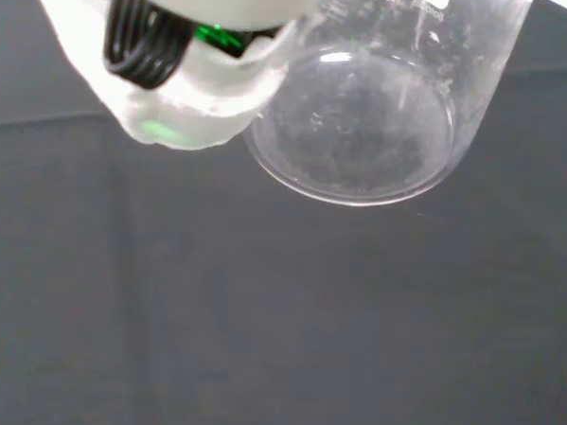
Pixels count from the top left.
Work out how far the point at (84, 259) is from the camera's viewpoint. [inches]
12.0 in
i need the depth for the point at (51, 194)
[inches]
13.8 in
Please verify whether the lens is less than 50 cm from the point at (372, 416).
Yep
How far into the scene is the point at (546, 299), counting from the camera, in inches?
11.4 in
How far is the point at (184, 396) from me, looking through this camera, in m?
0.242 m
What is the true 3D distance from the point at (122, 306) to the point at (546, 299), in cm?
20.9 cm
